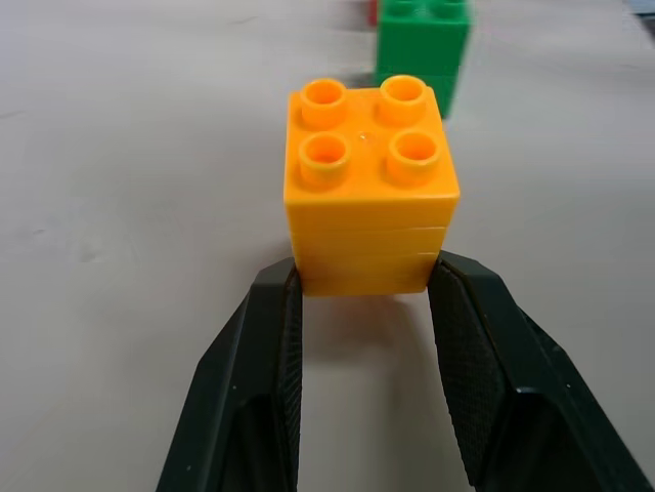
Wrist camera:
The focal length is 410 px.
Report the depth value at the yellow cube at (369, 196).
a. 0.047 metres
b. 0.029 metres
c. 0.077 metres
c
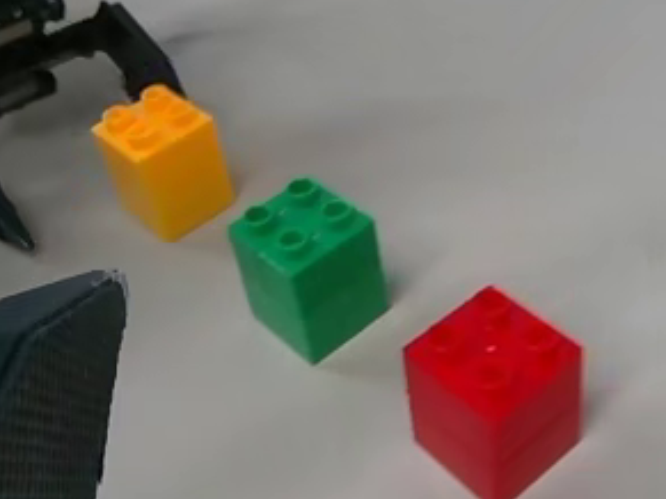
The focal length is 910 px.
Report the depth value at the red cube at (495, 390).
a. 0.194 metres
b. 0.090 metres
a
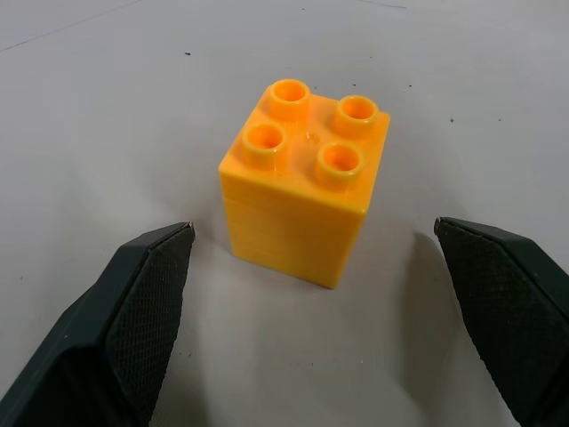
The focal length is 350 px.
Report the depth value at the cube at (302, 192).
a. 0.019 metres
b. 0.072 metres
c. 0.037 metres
b
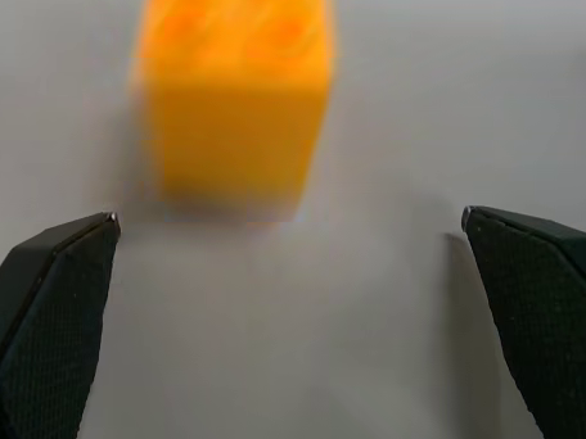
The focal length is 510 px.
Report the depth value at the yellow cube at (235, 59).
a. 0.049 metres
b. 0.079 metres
b
